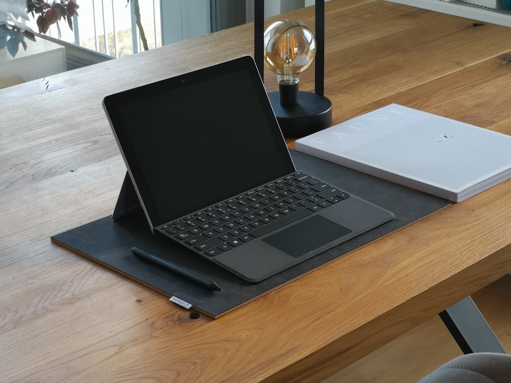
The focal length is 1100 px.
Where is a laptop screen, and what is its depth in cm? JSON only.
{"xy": [198, 138], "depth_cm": 138.3}
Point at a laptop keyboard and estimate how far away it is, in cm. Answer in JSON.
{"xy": [254, 213], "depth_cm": 135.3}
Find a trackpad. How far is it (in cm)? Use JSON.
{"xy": [306, 236], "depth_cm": 131.5}
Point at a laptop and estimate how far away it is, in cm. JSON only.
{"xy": [229, 174], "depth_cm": 139.4}
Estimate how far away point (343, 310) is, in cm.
119.3
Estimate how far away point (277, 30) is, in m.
1.603
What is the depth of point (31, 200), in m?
1.439
